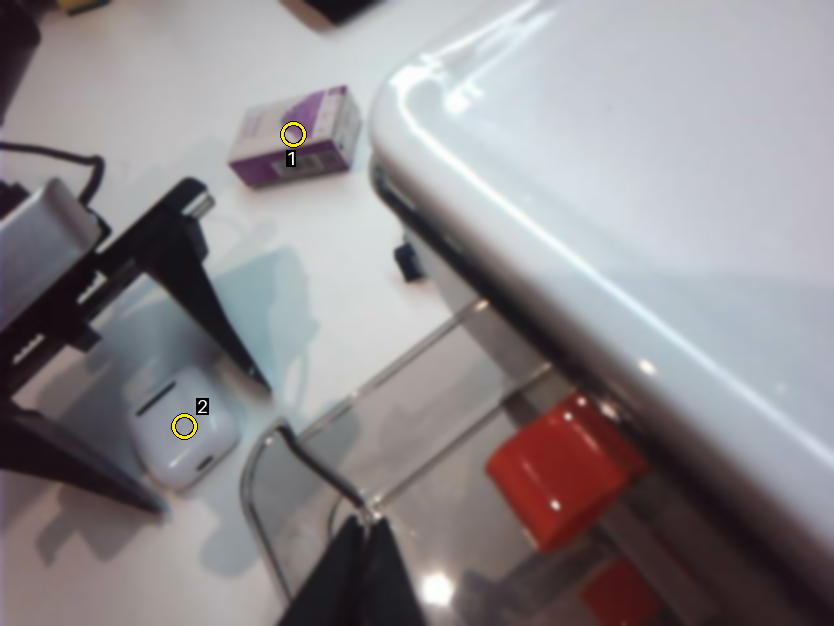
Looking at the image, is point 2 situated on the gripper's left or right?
Should be left.

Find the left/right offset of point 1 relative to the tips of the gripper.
7.7 centimeters to the left, more or less.

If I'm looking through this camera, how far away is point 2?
Somewhere near 26.4 centimeters.

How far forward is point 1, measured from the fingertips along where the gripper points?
30.0 centimeters from the fingertips.

